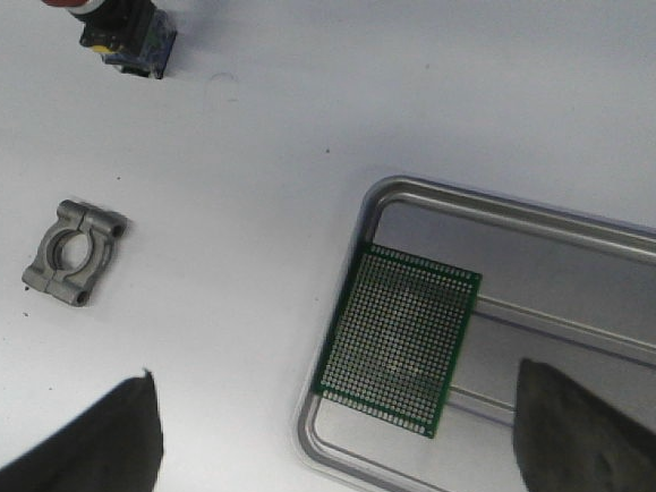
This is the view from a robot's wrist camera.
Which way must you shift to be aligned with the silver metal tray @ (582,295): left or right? right
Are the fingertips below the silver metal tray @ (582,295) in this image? yes
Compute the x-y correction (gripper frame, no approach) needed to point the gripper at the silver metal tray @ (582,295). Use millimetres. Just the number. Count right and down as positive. 114, 35
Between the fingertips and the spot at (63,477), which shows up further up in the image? the fingertips
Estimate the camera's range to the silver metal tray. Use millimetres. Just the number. 258
